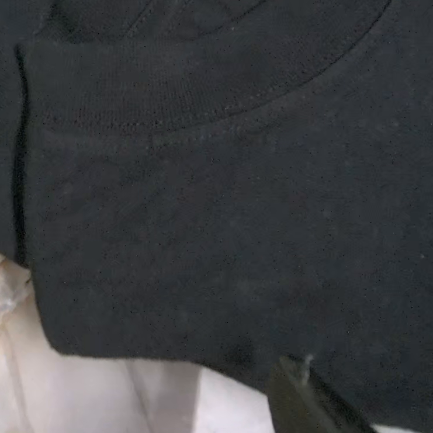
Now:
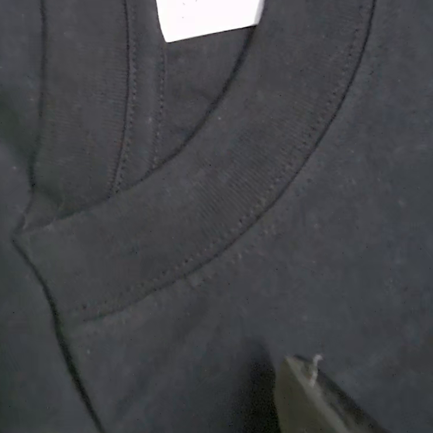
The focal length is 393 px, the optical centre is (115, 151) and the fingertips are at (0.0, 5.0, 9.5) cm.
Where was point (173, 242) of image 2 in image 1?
[153, 102]
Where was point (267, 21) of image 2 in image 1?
out of view
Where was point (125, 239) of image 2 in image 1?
[115, 81]
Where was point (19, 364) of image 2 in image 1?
out of view
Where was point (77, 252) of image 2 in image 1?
[69, 73]
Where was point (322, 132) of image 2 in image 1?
[309, 78]
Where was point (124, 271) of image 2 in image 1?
[102, 106]
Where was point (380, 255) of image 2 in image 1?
[313, 200]
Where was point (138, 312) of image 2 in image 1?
[99, 144]
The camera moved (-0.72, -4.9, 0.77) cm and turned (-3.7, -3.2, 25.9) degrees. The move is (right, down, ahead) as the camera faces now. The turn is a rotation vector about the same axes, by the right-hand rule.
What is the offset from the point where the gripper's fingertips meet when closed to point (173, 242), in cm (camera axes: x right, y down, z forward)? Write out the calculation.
In image 1: (153, 102)
Lens distortion: small
With the camera's turn undone = (153, 102) rotated by (3.7, 3.2, -25.9) degrees = (144, 60)
Disparity in y = 60 - 242 = -182 px
Pixels from centre = 60 - 151 = -91 px
Depth = (focal length * move down - pixels from centre * move ahead) / disparity = (393 * (-4.9) - (-91) * 0.77) / (-182) = (-1925.7 - (-70.07)) / (-182) = -1855.63 / (-182) = 10.2 cm
Right of the camera ≈ 1.5 cm
Down from the camera ≈ 2.2 cm
From the fingertips = (right, down, depth) - fingertips = (1.5, 2.2, 10.2) - (0.0, 5.0, 9.5) = (1.5, -2.8, 0.7) cm
Is that point where the fingertips would close? no
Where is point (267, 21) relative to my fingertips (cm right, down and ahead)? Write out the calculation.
In image 1: out of view, so can't triangulate
Estimated depth ≈ 11.2 cm
Right of the camera ≈ 4.4 cm
Down from the camera ≈ -3.5 cm
From the fingertips = (right, down, depth) - fingertips = (4.4, -3.5, 11.2) - (0.0, 5.0, 9.5) = (4.4, -8.5, 1.7) cm
Is that point where the fingertips would close? no
